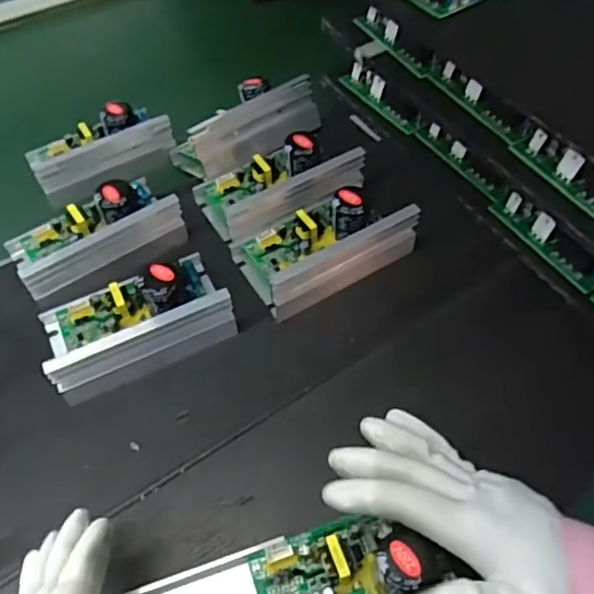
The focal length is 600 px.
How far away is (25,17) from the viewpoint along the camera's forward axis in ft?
2.445

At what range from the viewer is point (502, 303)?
0.479 meters

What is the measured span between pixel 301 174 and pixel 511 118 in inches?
6.88

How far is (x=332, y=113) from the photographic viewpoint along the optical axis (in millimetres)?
626

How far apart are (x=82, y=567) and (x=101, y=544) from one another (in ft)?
0.046

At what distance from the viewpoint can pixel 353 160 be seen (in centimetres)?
50.4

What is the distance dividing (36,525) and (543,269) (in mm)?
409

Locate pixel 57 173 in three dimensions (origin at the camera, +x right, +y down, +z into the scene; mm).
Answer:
(-216, -111, 542)

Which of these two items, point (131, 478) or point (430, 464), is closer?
point (430, 464)

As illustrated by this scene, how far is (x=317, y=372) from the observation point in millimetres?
430

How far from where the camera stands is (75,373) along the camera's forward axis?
0.404 meters

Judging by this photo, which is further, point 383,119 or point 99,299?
point 383,119

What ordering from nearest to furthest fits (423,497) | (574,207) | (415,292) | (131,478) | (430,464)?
(423,497)
(430,464)
(131,478)
(574,207)
(415,292)

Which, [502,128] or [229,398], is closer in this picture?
[229,398]

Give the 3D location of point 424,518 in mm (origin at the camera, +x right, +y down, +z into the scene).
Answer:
(66, 114, 310)

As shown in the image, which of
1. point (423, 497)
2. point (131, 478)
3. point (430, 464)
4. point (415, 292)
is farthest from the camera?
point (415, 292)

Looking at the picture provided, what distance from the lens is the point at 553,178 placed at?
0.455 m

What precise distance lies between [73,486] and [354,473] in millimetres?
188

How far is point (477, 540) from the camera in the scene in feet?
0.982

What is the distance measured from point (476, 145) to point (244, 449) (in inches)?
12.23

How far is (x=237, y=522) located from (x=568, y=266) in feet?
1.028

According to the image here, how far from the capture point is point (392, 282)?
49.6 centimetres

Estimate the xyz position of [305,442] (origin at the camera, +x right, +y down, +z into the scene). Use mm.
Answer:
(6, 97, 404)
